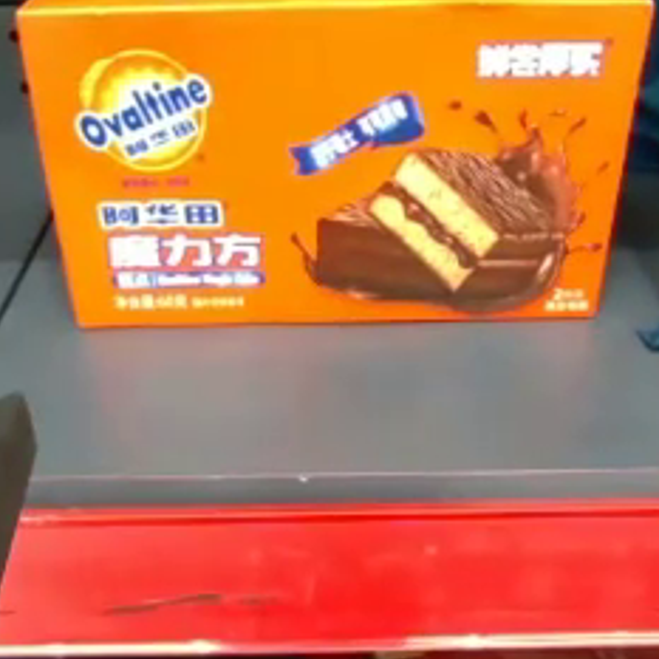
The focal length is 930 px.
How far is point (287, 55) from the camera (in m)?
0.263
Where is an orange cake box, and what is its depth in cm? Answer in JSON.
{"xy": [337, 137], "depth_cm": 27.6}
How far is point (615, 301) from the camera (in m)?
0.322
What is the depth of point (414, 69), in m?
0.264
